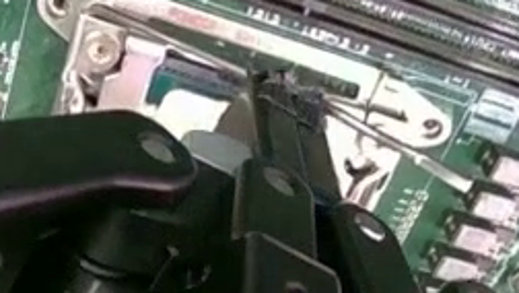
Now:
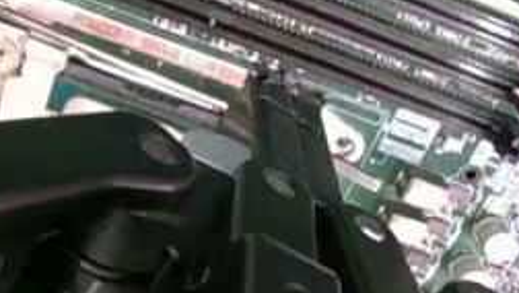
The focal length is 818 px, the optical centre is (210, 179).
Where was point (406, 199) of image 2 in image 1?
[494, 177]
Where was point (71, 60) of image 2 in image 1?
[168, 54]
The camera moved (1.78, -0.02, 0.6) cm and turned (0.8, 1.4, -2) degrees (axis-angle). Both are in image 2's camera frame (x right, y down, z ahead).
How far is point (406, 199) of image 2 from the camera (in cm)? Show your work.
Same point in image 1: (494, 177)
Lens distortion: small
Corrected for the turn = (494, 177) rotated by (-0.8, -1.4, 2) degrees = (472, 198)
Disparity in x = 472 − 406 = 66 px
Pixels from centre = 472 − 210 = 262 px
Depth = (focal length × move right − pixels from centre × move ahead) / disparity = (818 × 1.78 − 262 × 0.6) / 66 = (1456.04 − 157.2) / 66 = 1298.84 / 66 = 19.7 cm
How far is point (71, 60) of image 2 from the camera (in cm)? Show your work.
Same point in image 1: (168, 54)
Lens distortion: small
Corrected for the turn = (168, 54) rotated by (-0.8, -1.4, 2) degrees = (152, 64)
Disparity in x = 152 − 71 = 81 px
Pixels from centre = 152 − 210 = -58 px
Depth = (focal length × move right − pixels from centre × move ahead) / disparity = (818 × 1.78 − (-58) × 0.6) / 81 = (1456.04 − (-34.8)) / 81 = 1490.84 / 81 = 18.4 cm
